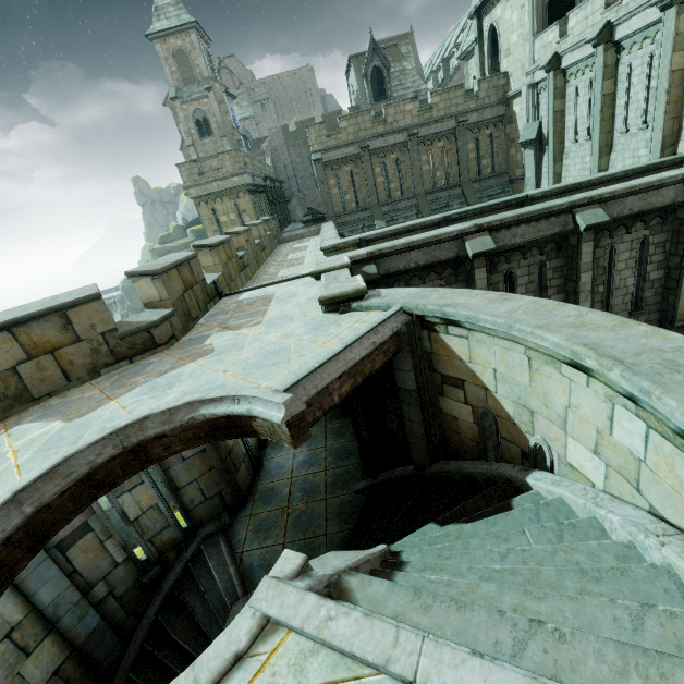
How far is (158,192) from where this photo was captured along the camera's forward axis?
7694cm

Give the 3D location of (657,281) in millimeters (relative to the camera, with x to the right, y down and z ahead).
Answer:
(10305, -1983, 11415)

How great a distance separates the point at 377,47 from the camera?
35.0m

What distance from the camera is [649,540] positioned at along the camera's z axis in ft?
8.47

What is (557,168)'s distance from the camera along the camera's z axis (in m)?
19.2

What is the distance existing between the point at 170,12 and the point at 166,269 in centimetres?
4811

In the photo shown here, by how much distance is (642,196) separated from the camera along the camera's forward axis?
10.1 metres

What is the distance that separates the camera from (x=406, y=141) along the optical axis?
905 inches

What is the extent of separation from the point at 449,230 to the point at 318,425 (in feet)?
23.3

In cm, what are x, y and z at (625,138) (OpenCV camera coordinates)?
(1221, -875, 1501)

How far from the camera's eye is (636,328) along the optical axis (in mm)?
3483

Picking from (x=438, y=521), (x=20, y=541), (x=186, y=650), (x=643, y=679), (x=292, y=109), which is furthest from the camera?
(x=292, y=109)

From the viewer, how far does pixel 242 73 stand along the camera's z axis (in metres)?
71.4

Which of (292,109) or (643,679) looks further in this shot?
(292,109)

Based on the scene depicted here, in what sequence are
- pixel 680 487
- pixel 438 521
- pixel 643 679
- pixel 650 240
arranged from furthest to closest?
pixel 650 240, pixel 438 521, pixel 680 487, pixel 643 679

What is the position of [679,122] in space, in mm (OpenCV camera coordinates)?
(12309, -8022, 12735)

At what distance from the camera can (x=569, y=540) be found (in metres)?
3.19

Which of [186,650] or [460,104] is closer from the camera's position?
[186,650]

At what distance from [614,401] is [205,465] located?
7.63 meters

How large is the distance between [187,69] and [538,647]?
52.7m

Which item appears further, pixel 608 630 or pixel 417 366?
pixel 417 366

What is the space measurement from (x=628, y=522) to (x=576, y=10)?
2231 centimetres

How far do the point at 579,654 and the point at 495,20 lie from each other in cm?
3072
